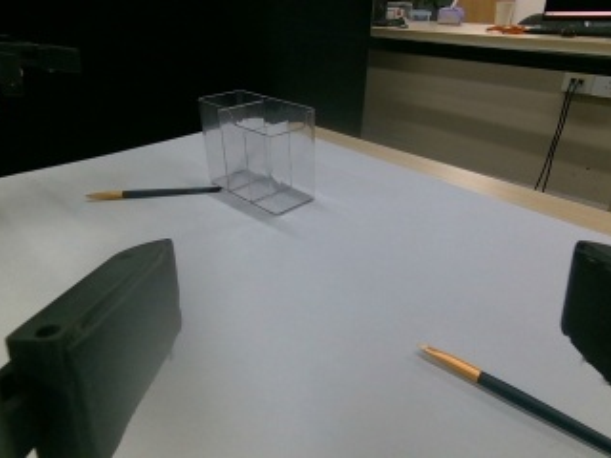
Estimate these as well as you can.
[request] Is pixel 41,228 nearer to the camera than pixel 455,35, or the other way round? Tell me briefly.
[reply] It looks like pixel 41,228 is nearer.
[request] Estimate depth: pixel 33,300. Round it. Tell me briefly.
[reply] About 33 cm from the camera.
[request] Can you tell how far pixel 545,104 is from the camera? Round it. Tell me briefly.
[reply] Pixel 545,104 sits about 131 cm away.
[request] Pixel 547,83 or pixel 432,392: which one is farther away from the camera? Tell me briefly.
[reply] Pixel 547,83 sits farther back.
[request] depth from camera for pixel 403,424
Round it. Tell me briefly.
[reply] Estimated at 22 cm.
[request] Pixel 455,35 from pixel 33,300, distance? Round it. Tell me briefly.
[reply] roughly 140 cm
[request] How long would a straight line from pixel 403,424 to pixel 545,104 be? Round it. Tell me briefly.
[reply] roughly 141 cm
